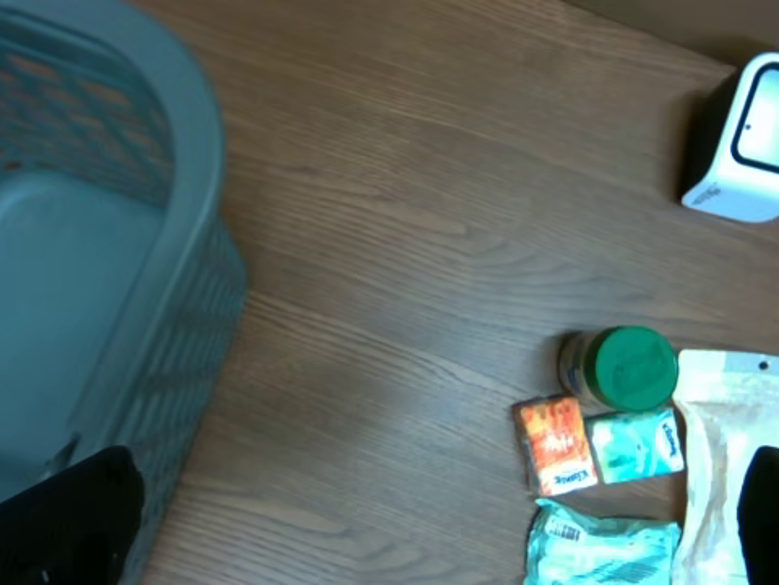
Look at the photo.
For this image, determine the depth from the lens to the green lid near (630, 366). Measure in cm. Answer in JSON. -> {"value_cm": 39.7}
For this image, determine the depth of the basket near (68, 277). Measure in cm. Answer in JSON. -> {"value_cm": 43.2}
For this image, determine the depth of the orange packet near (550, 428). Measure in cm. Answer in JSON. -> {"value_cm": 43.9}
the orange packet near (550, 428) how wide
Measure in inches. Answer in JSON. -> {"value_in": 2.0}
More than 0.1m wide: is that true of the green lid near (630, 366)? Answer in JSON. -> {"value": false}
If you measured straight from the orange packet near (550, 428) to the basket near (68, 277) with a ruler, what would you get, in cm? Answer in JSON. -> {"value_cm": 41.8}
